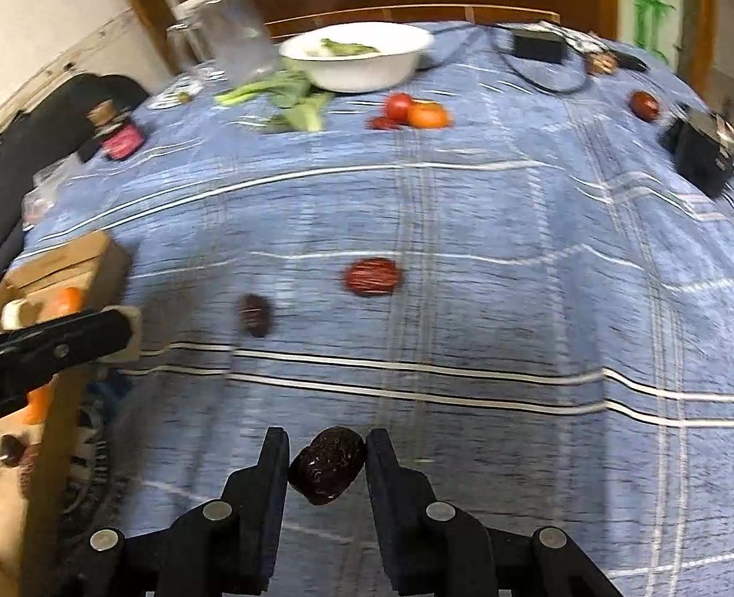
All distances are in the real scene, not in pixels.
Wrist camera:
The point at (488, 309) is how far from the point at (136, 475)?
Approx. 0.219m
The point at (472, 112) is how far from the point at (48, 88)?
Approx. 1.512m
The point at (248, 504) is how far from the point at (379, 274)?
Approx. 0.144m
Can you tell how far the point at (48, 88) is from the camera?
Approx. 0.854m
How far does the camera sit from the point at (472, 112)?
Approx. 0.288m
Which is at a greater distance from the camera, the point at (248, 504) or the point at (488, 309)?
The point at (488, 309)
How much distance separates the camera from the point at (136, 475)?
Approx. 0.168m
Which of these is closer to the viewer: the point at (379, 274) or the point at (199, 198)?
The point at (379, 274)
